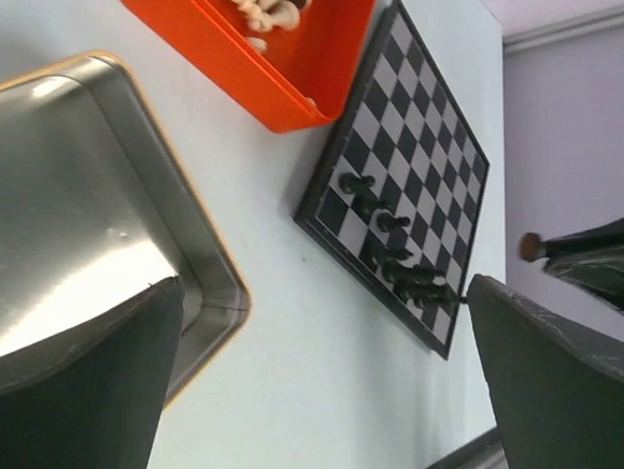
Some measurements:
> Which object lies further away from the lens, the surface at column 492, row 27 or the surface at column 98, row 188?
the surface at column 492, row 27
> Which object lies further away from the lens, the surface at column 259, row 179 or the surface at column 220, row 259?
the surface at column 259, row 179
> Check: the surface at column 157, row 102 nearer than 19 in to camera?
yes
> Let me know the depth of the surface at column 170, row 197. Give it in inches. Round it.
~12 in
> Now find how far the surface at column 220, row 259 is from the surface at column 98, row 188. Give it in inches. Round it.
~3 in
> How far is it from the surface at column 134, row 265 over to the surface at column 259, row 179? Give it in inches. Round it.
~5 in
